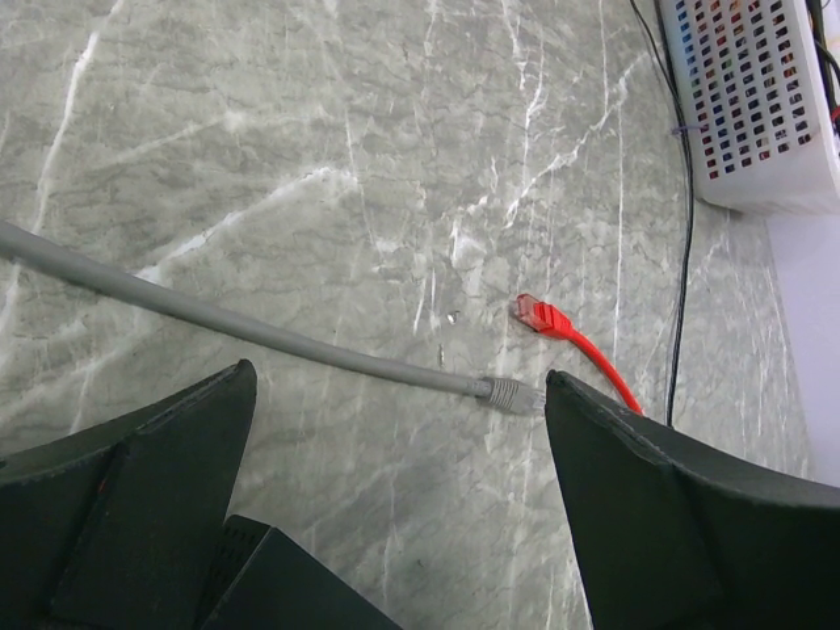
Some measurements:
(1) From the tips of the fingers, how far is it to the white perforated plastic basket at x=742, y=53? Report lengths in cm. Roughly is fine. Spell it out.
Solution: Forty-four centimetres.
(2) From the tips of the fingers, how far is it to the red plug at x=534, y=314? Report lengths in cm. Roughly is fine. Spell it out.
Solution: Thirteen centimetres.
